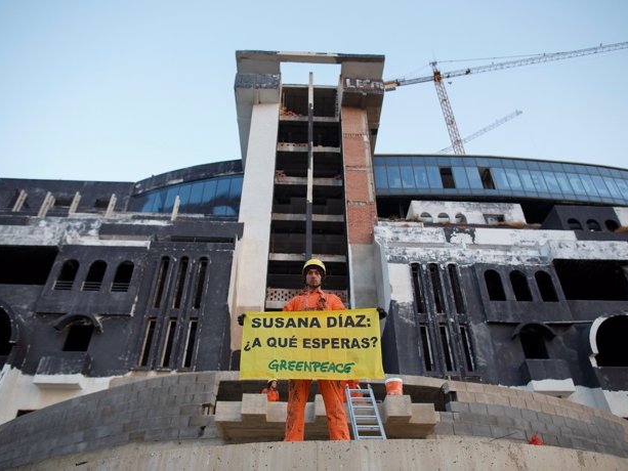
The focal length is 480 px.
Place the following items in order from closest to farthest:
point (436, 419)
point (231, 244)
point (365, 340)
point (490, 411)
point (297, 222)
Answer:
point (365, 340)
point (436, 419)
point (490, 411)
point (231, 244)
point (297, 222)

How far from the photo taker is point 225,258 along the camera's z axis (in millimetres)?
24174

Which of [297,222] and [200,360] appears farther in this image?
[297,222]

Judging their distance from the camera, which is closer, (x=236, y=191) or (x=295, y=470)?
(x=295, y=470)

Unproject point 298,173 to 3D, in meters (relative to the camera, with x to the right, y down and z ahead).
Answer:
(-1.24, -5.01, 38.67)

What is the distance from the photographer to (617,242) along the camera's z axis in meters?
25.6

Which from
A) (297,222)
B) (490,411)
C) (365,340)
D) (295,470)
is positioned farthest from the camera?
(297,222)

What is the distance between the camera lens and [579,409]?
12.8 m

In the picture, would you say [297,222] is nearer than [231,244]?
No

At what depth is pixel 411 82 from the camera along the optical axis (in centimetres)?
7532

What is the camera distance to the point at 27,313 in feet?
71.5

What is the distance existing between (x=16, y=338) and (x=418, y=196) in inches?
1137

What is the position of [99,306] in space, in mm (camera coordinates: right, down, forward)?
(-9745, 3237, 21855)

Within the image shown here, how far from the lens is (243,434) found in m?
9.84

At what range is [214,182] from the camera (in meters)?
40.3

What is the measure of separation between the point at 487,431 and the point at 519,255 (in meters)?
15.6

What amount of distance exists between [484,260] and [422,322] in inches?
198

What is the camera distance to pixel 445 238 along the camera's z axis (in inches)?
1028

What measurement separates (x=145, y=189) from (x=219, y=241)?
1954 centimetres

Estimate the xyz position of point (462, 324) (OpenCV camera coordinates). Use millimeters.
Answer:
(7000, 4174, 22512)

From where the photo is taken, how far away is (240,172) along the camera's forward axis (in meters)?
40.2

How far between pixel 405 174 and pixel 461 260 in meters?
16.6

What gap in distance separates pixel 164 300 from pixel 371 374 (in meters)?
17.1
